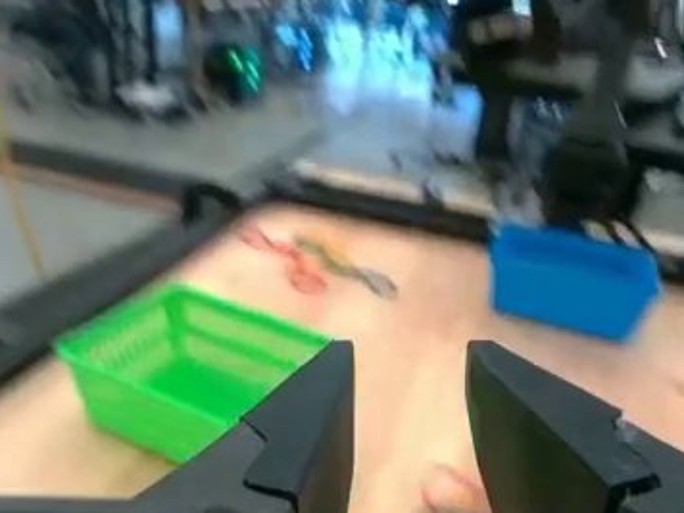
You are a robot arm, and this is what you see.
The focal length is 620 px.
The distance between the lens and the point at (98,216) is 3.039 metres.
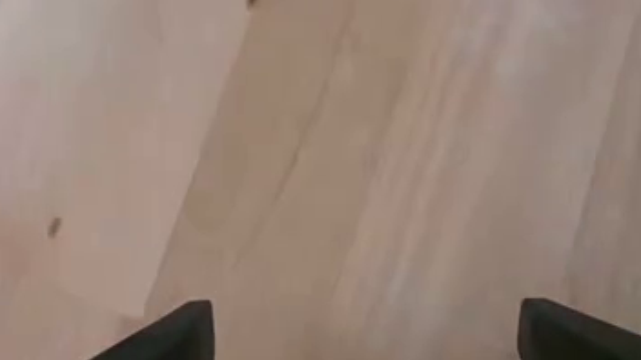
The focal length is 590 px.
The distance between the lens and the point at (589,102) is 0.132 metres.
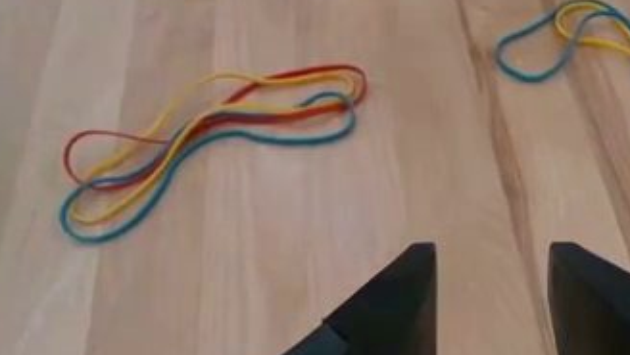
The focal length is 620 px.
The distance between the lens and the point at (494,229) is 0.271 metres.
